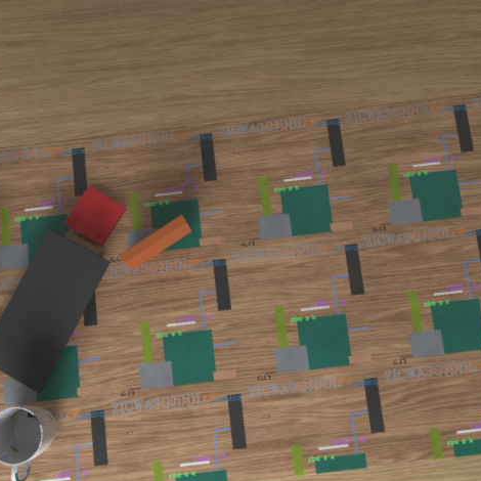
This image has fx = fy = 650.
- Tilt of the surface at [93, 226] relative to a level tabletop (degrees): 0
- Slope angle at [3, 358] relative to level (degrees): 9
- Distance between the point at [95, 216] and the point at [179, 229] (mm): 171
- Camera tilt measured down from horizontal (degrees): 80
